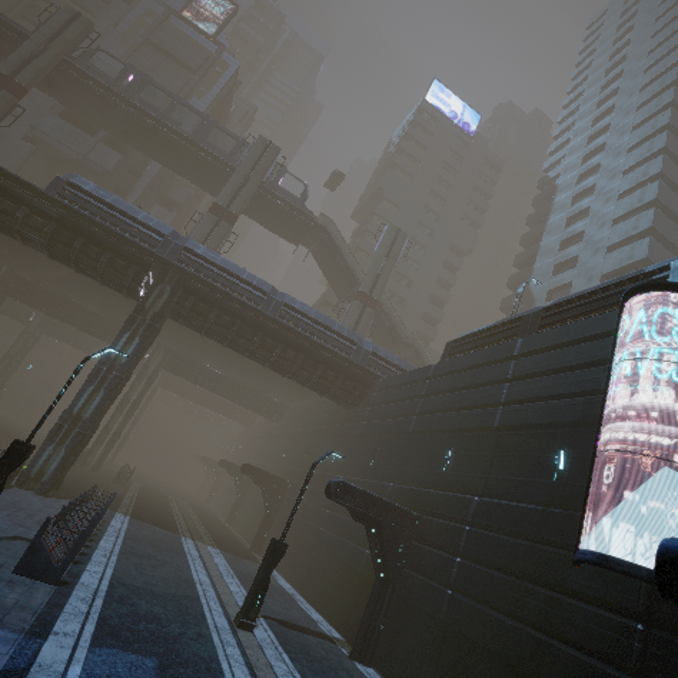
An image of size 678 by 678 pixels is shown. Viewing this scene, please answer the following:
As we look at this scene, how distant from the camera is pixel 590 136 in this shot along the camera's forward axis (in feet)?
157

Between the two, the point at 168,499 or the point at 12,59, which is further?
the point at 168,499

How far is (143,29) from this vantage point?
54.8 m

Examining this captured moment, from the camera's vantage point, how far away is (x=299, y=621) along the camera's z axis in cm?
1753

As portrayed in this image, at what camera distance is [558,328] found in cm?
1467

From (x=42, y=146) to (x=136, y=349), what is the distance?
34186 millimetres

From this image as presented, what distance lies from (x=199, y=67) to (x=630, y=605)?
64.0m

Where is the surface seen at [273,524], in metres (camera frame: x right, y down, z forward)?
(-4.36, 12.81, 32.62)

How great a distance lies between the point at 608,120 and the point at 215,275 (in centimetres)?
4556

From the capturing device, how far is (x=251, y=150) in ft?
132

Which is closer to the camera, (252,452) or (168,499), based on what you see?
(168,499)

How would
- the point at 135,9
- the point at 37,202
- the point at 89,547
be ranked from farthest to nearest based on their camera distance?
the point at 135,9
the point at 37,202
the point at 89,547

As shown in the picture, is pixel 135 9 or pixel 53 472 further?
pixel 135 9

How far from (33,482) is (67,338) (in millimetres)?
35398

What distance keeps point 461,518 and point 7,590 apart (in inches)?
456

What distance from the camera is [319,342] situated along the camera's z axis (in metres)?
26.5

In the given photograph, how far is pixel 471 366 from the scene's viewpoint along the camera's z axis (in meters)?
18.6

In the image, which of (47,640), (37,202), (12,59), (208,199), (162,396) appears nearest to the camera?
(47,640)

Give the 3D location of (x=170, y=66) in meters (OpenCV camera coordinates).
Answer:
(-18.94, -31.21, 54.12)

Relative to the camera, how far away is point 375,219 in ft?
202

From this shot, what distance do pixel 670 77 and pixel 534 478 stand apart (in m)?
47.0

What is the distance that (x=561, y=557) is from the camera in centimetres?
1052

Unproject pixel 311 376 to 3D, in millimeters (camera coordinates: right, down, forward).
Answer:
(-1528, 2194, 27232)
